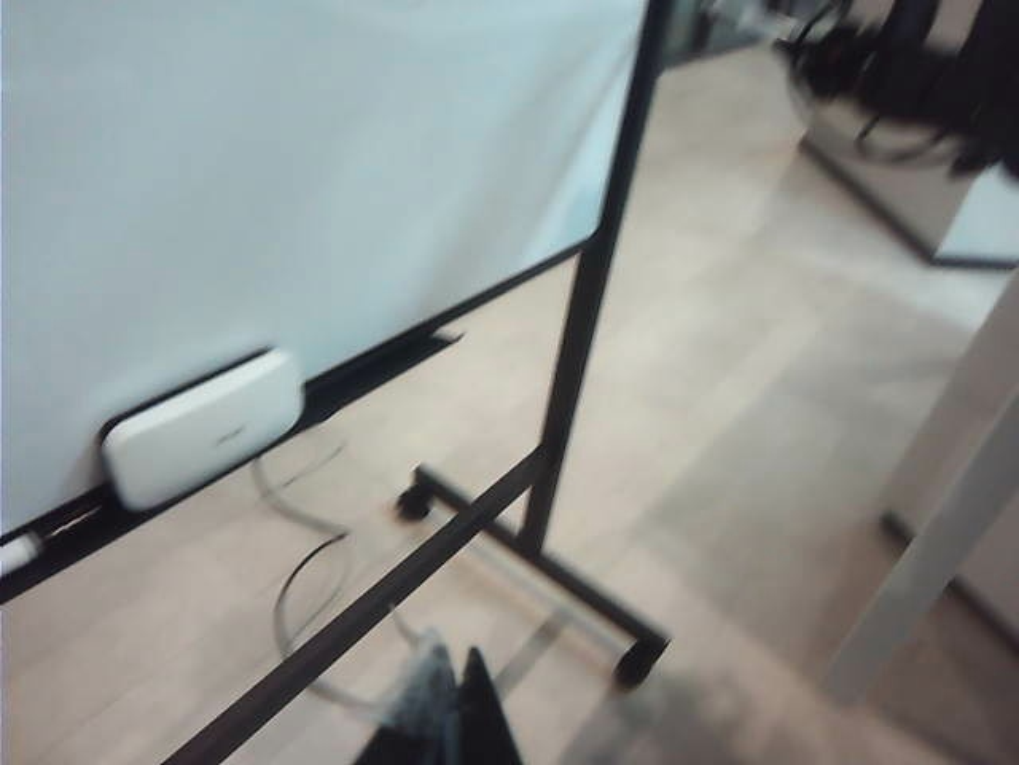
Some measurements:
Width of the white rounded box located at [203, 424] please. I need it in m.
0.062
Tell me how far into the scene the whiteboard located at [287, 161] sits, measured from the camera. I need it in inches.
17.6
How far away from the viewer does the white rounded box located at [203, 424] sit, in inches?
17.8
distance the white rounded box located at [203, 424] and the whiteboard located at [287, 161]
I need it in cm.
17.1
